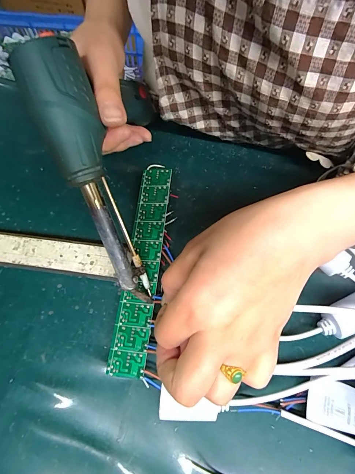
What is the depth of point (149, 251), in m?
0.25
